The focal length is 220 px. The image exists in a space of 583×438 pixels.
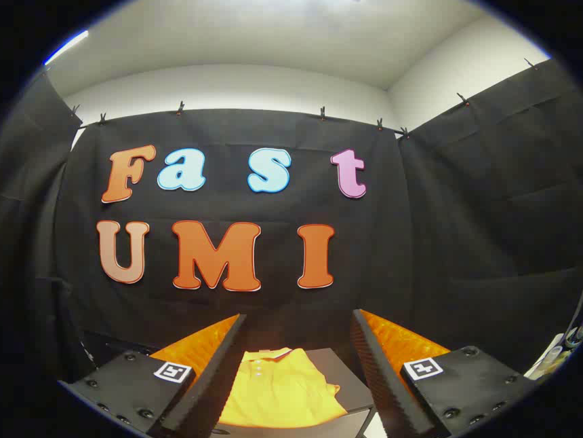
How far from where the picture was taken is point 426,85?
1.456m

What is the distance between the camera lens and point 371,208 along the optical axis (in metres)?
1.044

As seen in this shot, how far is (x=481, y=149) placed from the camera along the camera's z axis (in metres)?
0.654

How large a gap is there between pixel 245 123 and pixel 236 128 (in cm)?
6.0

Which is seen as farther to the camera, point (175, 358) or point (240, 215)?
point (240, 215)

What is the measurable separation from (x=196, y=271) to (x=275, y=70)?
2.336m

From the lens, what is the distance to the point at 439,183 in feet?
2.951

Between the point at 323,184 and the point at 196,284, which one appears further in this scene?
the point at 323,184

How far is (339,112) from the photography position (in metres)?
1.864

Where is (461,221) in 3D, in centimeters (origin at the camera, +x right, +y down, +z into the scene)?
(73.4, 0.3, 76.1)

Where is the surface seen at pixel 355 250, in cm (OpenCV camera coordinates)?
(29.5, 16.8, 98.6)

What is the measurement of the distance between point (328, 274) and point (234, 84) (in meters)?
2.094

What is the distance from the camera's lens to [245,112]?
3.630ft

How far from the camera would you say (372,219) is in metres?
1.032

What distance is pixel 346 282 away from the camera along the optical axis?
37.32 inches

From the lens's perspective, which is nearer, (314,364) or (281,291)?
(314,364)

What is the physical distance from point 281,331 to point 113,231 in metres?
0.954

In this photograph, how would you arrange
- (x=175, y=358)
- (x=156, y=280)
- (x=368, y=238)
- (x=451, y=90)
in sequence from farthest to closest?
(x=451, y=90) → (x=368, y=238) → (x=156, y=280) → (x=175, y=358)

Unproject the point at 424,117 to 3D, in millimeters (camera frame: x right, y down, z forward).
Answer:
(1201, -1094, 1576)

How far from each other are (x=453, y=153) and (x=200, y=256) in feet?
4.189

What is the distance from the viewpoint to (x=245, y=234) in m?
0.913

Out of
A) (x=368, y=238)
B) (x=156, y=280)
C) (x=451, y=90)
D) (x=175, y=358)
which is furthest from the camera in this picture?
(x=451, y=90)

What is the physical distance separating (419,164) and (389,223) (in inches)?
16.66
